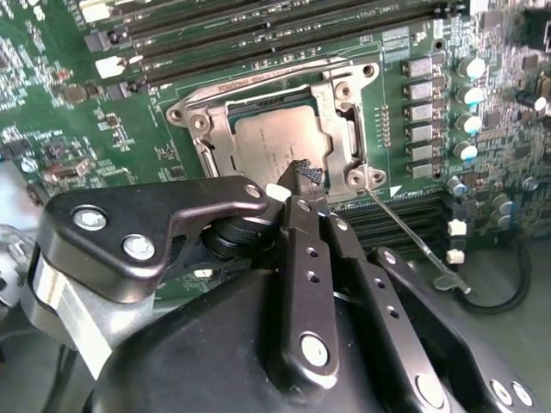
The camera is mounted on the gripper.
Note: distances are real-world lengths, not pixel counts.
> Work out how far the spot at pixel x=172, y=256 is from the spot at pixel x=55, y=143.
4.9 inches
> Estimate depth: the spot at pixel x=55, y=143.
6.9 inches
> dist the spot at pixel x=378, y=314 to the spot at pixel x=372, y=66?
4.6 inches
> Which is further off, the spot at pixel x=172, y=256 or the spot at pixel x=372, y=66?
the spot at pixel x=372, y=66
